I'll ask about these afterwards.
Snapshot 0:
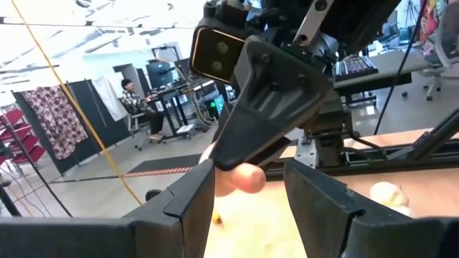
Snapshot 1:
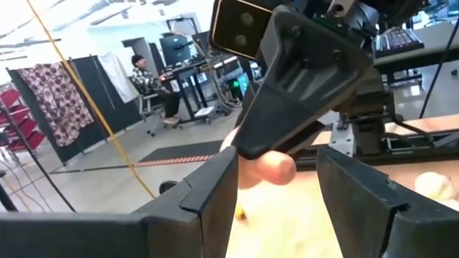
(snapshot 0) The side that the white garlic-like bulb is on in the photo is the right.
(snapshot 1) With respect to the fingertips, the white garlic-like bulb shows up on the right side of the frame.
